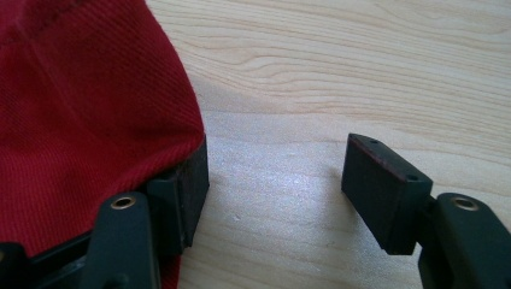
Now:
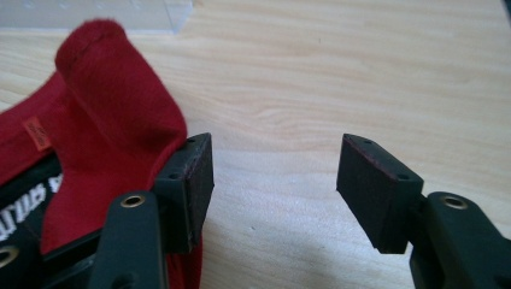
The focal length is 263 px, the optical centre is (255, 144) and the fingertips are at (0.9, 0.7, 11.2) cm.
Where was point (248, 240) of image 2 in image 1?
[232, 233]
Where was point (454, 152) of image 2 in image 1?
[493, 118]
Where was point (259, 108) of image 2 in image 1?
[246, 57]
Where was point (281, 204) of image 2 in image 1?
[276, 184]
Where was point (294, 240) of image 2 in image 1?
[294, 233]
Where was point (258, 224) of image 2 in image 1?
[245, 212]
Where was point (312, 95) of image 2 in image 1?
[315, 43]
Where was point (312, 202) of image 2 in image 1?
[317, 182]
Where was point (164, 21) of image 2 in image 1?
out of view
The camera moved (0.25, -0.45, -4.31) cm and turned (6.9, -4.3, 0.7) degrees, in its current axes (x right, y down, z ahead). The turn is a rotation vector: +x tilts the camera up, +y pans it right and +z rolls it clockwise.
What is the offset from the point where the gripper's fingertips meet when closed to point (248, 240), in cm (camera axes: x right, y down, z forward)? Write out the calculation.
In image 1: (232, 233)
Lens distortion: small
Corrected for the turn = (232, 233) rotated by (-6.9, 4.3, -0.7) degrees = (253, 270)
Disparity in y = 270 - 240 = 30 px
Pixels from centre = 270 - 144 = 126 px
Depth = (focal length * move down - pixels from centre * move ahead) / disparity = (263 * (-0.45) - 126 * (-4.31)) / 30 = (-118.35 - (-543.06)) / 30 = 424.71 / 30 = 14.2 cm
Right of the camera = (x - centre x) * depth / focal length = (248 - 255) * 14.2 / 263 = -0.4 cm
Down from the camera = (y - centre y) * depth / focal length = (240 - 144) * 14.2 / 263 = 5.2 cm
From the fingertips = (right, down, depth) - fingertips = (-0.4, 5.2, 14.2) - (0.9, 0.7, 11.2) = (-1.3, 4.5, 3.0) cm
Between the fingers? no
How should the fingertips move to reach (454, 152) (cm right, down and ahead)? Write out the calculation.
In image 1: (493, 118)
Lens distortion: small
Corrected for the turn = (493, 118) rotated by (-6.9, 4.3, -0.7) degrees = (530, 146)
Disparity in x = 530 - 454 = 76 px
Pixels from centre = 530 - 255 = 275 px
Depth = (focal length * move right - pixels from centre * move ahead) / disparity = (263 * 0.25 - 275 * (-4.31)) / 76 = (65.75 - (-1185.25)) / 76 = 1251 / 76 = 16.5 cm
Right of the camera: about 12.7 cm
Down from the camera: about 0.5 cm
From the fingertips = (right, down, depth) - fingertips = (12.7, 0.5, 16.5) - (0.9, 0.7, 11.2) = (11.8, -0.2, 5.3) cm
Between the fingers? no
